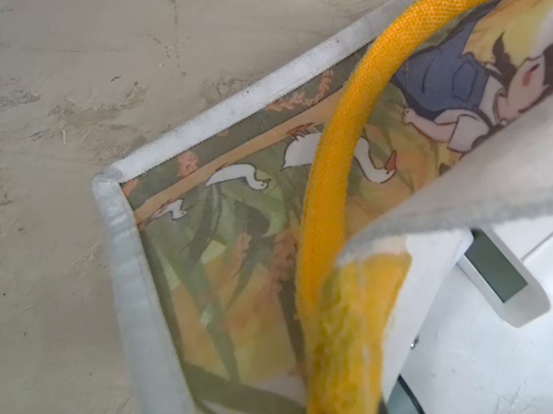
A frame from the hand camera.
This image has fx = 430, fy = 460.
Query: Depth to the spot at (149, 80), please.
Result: Roughly 37 centimeters.
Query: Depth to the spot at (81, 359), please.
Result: Roughly 29 centimeters.
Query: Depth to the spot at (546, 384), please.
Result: Roughly 24 centimeters.
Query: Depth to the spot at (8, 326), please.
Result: Roughly 31 centimeters.
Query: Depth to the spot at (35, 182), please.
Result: Roughly 34 centimeters.
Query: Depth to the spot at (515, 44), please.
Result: Roughly 12 centimeters.
